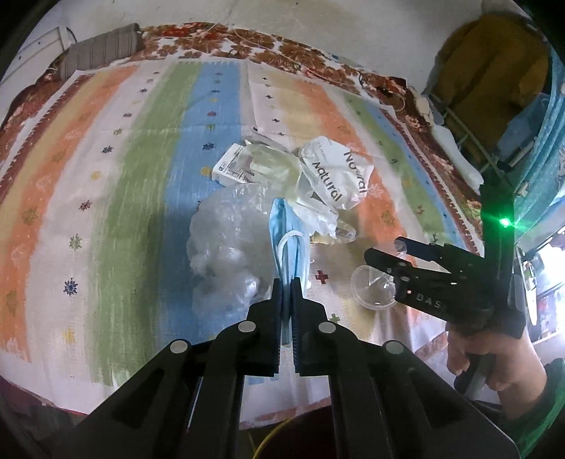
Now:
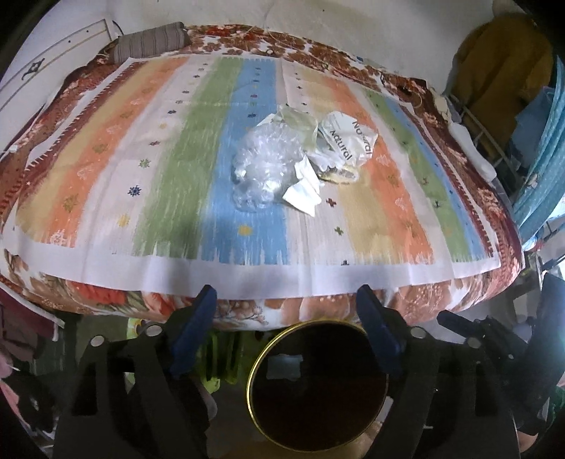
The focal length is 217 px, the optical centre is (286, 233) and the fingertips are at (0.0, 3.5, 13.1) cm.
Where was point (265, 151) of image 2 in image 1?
[232, 232]
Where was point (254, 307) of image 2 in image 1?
[245, 424]
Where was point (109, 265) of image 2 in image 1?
[74, 390]
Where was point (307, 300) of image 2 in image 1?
[302, 407]
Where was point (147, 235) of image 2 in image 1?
[100, 359]
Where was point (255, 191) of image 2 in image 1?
[222, 298]
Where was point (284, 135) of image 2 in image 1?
[256, 203]
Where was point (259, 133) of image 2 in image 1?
[224, 204]
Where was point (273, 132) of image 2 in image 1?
[242, 201]
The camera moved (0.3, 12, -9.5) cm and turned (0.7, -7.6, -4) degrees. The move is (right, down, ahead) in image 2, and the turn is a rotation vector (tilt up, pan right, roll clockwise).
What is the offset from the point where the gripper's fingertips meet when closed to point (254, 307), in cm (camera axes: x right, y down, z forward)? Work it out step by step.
Match in image 1: (245, 424)
Lens distortion: too large to triangulate
Depth ≈ 27.3 cm
Right of the camera ≈ -4.1 cm
Down from the camera ≈ 9.8 cm
Offset = (right, down, depth) − fingertips = (-4.1, 9.8, 27.3) − (0.0, 3.5, 13.1) = (-4.1, 6.3, 14.2) cm
Would closing now pinch that exact spot? no
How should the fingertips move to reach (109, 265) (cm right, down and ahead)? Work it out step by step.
Match in image 1: (74, 390)
Lens distortion: too large to triangulate
Depth ≈ 22.2 cm
Right of the camera ≈ -24.1 cm
Down from the camera ≈ 4.4 cm
Offset = (right, down, depth) − fingertips = (-24.1, 4.4, 22.2) − (0.0, 3.5, 13.1) = (-24.1, 0.9, 9.1) cm
Would closing now pinch that exact spot? no
